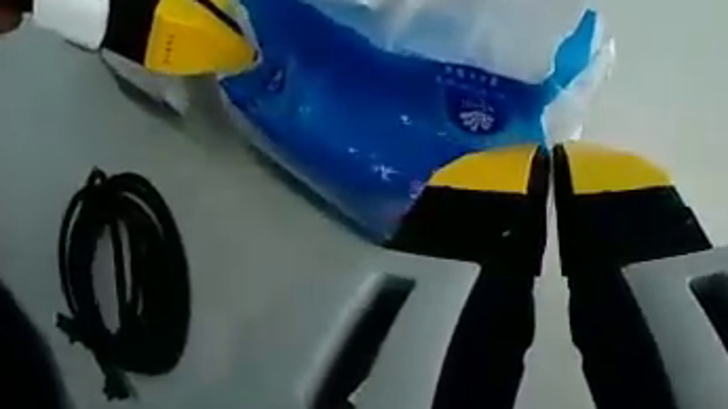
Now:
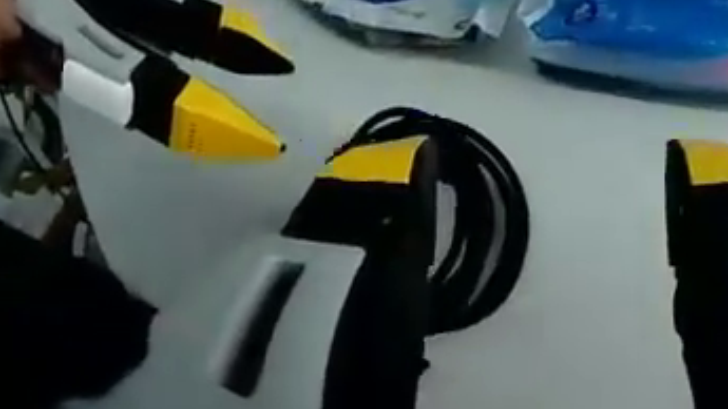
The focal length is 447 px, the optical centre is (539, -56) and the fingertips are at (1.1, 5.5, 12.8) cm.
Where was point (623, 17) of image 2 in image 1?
[296, 103]
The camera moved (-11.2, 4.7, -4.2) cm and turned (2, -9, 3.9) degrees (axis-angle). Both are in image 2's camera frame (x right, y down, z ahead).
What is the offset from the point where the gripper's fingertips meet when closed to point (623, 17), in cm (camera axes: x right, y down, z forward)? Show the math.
Match in image 1: (296, 103)
Lens distortion: too large to triangulate
Depth by eye ≈ 21.0 cm
Right of the camera = (x - centre x) × depth / focal length = (623 - 539) × 21.0 / 447 = 3.9 cm
Down from the camera = (y - centre y) × depth / focal length = (17 - (-56)) × 21.0 / 447 = 3.4 cm
Offset = (right, down, depth) - fingertips = (3.9, 3.4, 21.0) - (1.1, 5.5, 12.8) = (2.8, -2.1, 8.2) cm
Between the fingers? no
